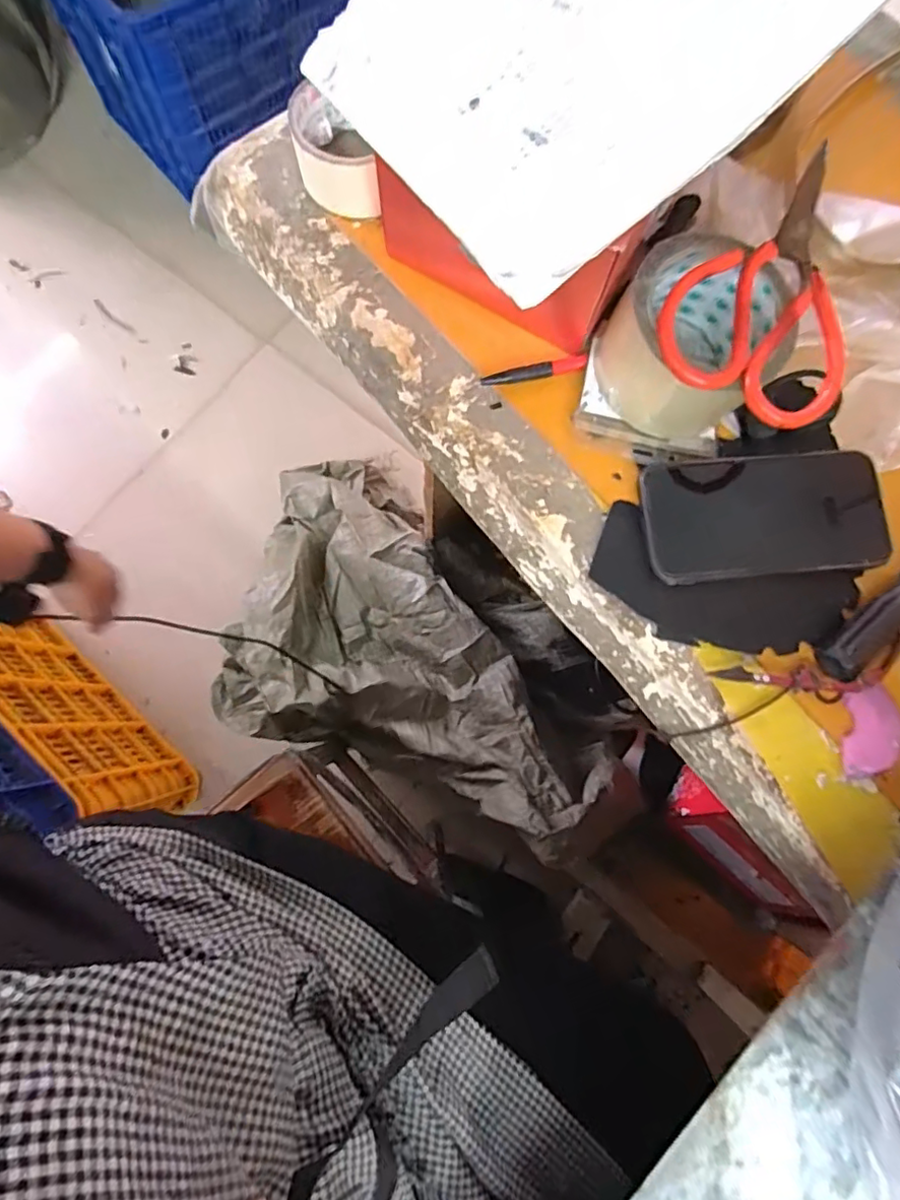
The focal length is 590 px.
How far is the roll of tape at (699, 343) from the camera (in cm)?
36.1
